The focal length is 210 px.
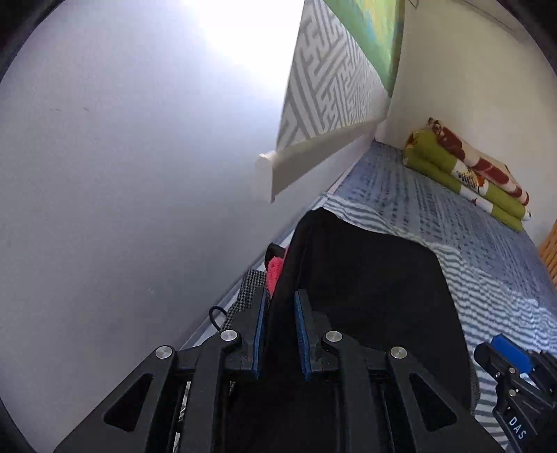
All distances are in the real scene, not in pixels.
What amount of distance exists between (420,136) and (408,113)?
14.90 inches

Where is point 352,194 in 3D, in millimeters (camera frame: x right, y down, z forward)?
(207, -113, 571)

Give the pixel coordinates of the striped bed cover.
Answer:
[487, 265]

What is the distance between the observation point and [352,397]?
0.040m

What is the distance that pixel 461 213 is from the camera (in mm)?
616

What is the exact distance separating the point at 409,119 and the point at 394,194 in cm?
86.9

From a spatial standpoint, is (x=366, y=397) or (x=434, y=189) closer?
(x=366, y=397)

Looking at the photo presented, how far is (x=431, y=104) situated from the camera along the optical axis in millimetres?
892

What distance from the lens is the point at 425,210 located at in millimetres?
575

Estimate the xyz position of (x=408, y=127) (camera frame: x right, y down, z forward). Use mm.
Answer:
(843, -700, 1068)

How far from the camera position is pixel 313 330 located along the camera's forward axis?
0.074 m

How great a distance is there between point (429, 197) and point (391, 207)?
29.2 centimetres

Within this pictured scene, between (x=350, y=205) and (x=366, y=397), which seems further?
(x=350, y=205)

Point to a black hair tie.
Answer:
(218, 315)

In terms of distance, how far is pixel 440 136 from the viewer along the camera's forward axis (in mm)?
720

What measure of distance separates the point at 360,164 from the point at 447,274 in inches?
21.97

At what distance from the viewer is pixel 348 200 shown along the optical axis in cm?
53.7

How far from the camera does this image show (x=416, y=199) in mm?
631

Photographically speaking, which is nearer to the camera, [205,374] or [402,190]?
[205,374]
